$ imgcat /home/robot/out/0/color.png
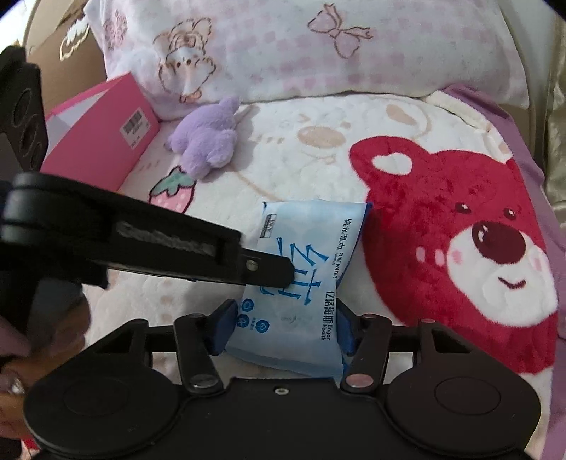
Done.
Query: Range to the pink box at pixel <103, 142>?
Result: About 0.246 m
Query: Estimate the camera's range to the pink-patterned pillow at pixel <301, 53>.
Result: About 0.247 m
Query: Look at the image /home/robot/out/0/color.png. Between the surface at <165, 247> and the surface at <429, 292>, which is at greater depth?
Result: The surface at <429, 292>
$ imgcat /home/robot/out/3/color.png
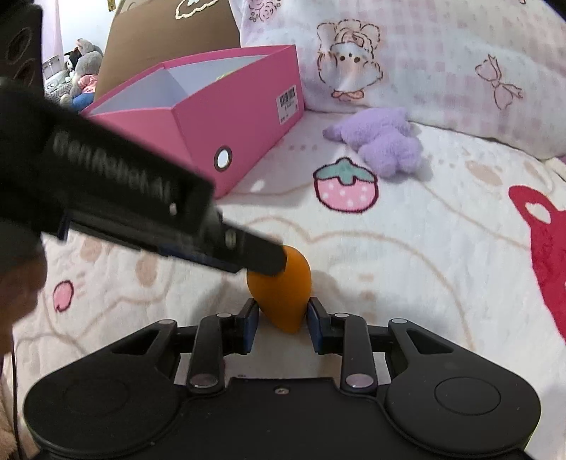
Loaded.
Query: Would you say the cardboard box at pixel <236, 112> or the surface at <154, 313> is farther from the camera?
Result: The cardboard box at pixel <236, 112>
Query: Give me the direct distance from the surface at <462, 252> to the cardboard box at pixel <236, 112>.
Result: About 0.231 m
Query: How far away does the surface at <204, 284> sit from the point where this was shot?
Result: About 0.187 m
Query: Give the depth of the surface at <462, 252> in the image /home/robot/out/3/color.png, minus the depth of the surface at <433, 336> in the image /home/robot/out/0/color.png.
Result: 0.092 m
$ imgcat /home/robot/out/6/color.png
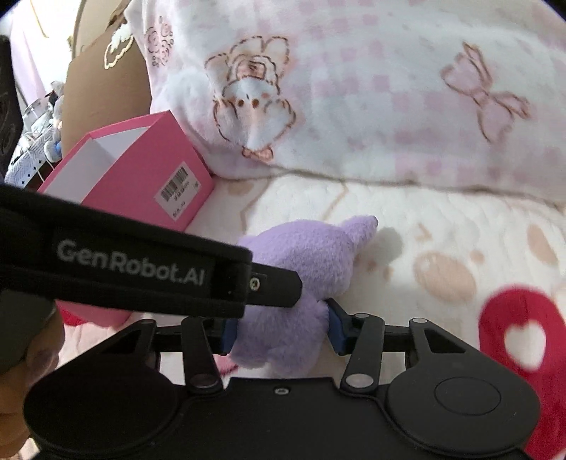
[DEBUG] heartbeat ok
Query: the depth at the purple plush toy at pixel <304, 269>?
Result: About 0.130 m
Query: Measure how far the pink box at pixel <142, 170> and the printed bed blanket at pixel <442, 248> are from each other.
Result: About 0.251 m
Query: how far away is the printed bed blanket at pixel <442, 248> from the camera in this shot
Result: About 0.162 m
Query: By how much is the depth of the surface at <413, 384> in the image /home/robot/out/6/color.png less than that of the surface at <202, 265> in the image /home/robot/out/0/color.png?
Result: 0.035 m
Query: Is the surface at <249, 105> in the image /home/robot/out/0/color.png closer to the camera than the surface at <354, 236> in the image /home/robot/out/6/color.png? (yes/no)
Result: No
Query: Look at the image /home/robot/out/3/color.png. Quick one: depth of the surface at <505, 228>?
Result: About 0.171 m
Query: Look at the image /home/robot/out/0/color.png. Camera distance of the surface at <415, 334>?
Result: About 0.079 m
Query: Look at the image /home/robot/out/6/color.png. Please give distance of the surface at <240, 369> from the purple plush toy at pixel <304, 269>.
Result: About 0.087 m
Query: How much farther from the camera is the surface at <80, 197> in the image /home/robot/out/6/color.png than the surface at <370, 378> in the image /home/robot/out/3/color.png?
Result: 0.308 m
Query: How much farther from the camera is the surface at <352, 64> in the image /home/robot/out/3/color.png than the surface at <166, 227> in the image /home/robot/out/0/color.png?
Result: 0.205 m
